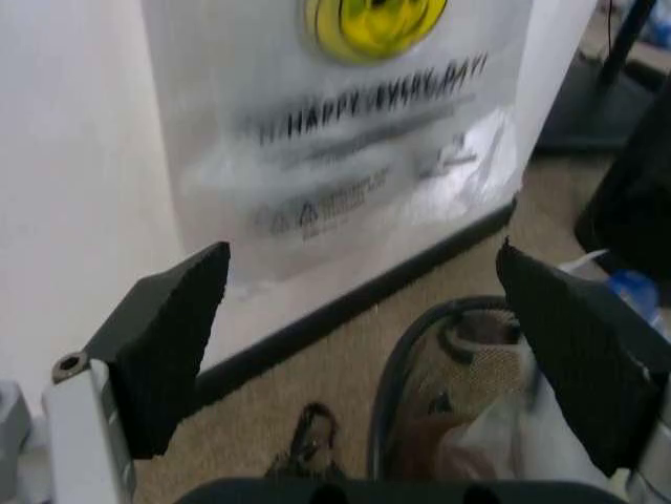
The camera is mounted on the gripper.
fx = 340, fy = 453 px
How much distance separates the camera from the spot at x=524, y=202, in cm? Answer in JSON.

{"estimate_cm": 82}

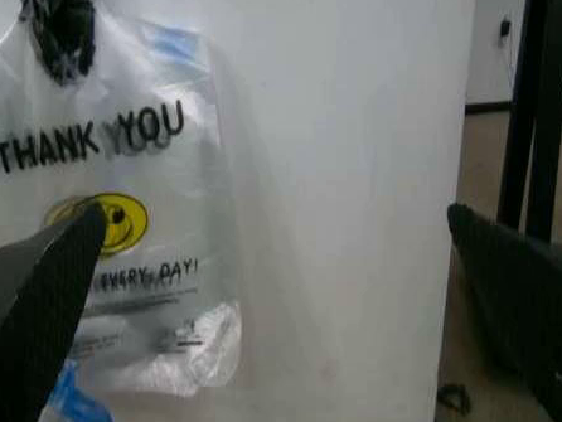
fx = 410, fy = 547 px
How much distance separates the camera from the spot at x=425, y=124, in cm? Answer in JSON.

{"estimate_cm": 57}

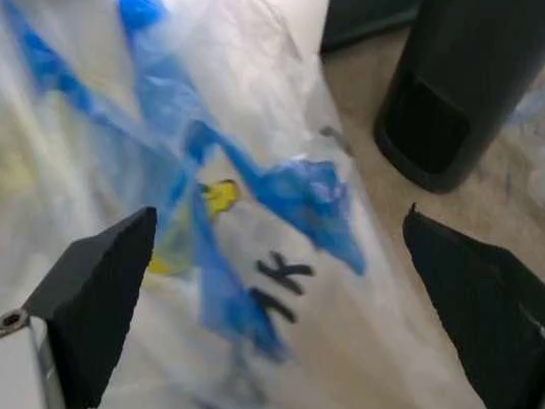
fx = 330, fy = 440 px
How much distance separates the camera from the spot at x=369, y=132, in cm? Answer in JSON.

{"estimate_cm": 80}

